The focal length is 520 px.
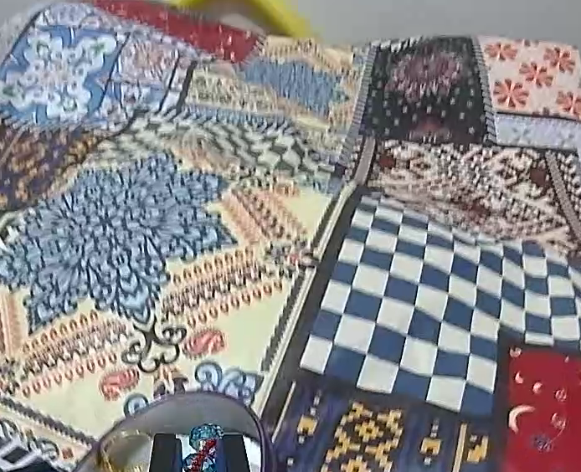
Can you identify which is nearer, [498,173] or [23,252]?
[23,252]

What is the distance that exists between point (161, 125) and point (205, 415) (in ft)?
1.18

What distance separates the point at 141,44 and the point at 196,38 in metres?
0.10

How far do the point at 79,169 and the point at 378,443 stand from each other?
323mm

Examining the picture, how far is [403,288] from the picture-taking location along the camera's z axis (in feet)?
0.76

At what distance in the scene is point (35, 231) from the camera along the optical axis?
0.27 m

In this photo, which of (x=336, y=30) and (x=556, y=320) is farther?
(x=336, y=30)

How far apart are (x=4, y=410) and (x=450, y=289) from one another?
210 millimetres

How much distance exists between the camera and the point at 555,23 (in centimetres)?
112.0

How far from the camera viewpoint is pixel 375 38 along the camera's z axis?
4.111ft

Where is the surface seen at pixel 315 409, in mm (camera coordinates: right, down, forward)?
(11, 67, 195)

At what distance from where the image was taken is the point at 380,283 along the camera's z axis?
0.23 m

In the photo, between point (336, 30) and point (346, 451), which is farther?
point (336, 30)

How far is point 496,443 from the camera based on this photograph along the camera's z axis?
0.571ft

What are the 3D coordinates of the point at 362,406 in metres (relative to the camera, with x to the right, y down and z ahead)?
(0.030, 0.066, 0.196)

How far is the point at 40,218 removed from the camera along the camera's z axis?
0.894ft

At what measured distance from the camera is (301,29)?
1.25m

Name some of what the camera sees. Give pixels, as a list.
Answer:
- tin [254, 433]
